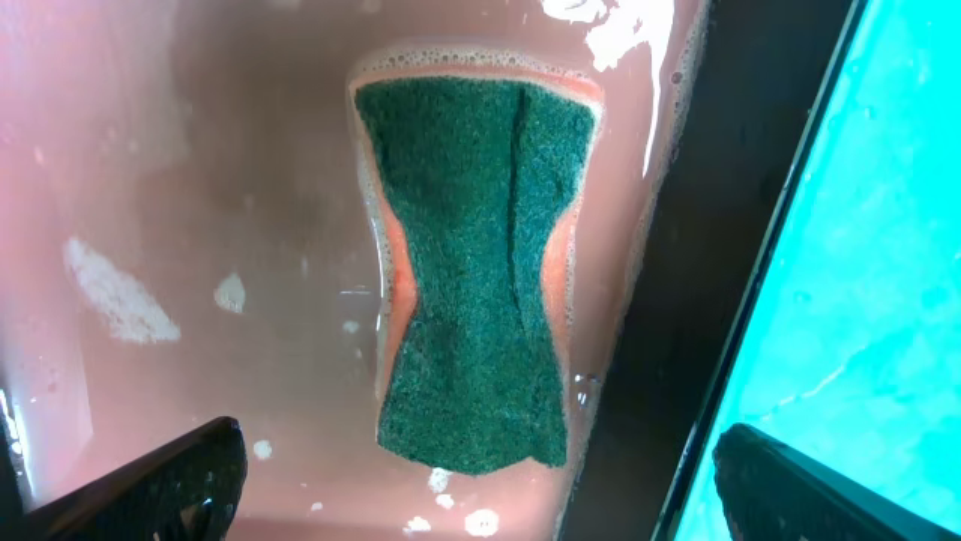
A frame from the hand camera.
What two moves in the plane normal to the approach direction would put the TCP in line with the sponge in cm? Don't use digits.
Left: zero centimetres; up: five centimetres.
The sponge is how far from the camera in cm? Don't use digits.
Nine centimetres.
